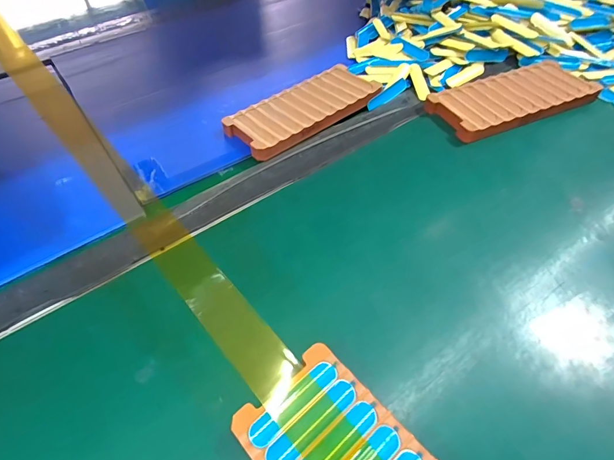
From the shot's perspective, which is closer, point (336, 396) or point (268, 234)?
point (336, 396)

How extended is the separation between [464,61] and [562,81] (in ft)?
0.36

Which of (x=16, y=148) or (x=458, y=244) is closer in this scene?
(x=458, y=244)

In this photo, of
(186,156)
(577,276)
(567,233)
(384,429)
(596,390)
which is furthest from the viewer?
(186,156)

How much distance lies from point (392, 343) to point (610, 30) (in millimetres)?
547

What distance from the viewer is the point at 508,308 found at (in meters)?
0.28

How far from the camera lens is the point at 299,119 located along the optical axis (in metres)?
0.40

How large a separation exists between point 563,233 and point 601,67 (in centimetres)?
28.2

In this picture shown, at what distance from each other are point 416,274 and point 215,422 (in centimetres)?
17.6

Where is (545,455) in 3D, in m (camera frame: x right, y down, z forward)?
(0.133, 0.126, 0.221)

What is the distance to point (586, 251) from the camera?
0.31m

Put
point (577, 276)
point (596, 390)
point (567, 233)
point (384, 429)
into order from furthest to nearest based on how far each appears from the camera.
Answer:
1. point (567, 233)
2. point (577, 276)
3. point (596, 390)
4. point (384, 429)

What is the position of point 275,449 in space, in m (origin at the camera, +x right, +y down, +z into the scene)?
(-0.017, 0.118, 0.202)

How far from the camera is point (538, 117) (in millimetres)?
417

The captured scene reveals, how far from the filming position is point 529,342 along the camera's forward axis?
0.865ft

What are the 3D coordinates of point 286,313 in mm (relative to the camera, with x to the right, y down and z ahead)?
(-16, 60, 270)

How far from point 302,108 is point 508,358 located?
12.00 inches

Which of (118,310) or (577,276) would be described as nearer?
(118,310)

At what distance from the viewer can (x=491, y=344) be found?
262 mm

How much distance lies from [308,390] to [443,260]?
15.2cm

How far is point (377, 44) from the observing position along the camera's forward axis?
0.52m

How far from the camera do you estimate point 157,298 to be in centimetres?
27.0

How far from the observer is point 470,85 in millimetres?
444
